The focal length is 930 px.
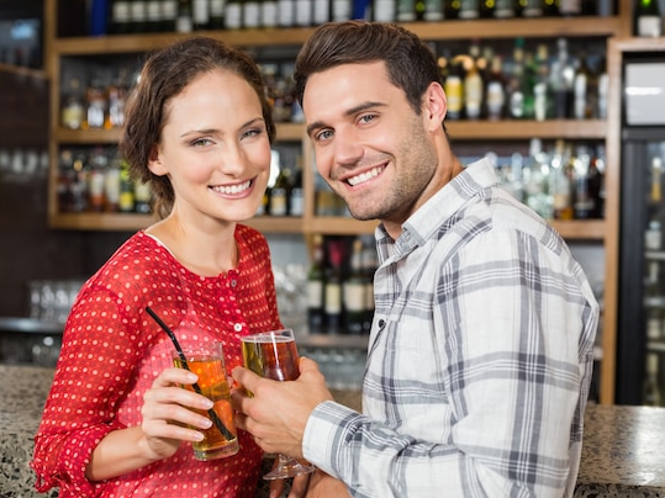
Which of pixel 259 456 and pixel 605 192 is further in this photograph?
pixel 605 192

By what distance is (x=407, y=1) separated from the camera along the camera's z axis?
4.18 m

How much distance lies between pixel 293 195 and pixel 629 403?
1.73 metres

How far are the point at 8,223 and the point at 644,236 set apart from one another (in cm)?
294

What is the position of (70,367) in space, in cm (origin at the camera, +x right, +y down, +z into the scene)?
(-39, 18, 138)

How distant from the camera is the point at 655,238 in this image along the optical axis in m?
3.87

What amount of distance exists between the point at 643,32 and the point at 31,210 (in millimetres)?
2979

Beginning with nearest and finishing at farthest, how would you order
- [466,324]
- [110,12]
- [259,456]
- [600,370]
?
[466,324]
[259,456]
[600,370]
[110,12]

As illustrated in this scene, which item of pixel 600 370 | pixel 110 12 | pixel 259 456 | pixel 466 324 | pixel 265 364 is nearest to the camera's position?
pixel 466 324

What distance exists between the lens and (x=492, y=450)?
1085mm

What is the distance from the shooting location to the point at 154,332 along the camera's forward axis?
4.75 ft

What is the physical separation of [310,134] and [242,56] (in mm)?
324

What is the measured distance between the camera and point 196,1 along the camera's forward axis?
14.5ft

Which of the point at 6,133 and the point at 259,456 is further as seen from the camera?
the point at 6,133

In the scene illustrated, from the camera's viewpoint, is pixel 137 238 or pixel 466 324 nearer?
pixel 466 324

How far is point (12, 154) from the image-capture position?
14.7ft

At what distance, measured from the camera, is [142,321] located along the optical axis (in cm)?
143

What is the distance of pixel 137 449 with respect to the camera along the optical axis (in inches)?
53.0

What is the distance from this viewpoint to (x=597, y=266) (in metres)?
4.26

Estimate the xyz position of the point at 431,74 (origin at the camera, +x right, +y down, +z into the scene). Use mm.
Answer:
(151, -267, 1416)

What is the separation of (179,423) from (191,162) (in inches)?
18.7

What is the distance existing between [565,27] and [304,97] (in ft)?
8.95

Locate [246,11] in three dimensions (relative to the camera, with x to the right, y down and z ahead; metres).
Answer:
(-0.40, -1.10, 4.31)
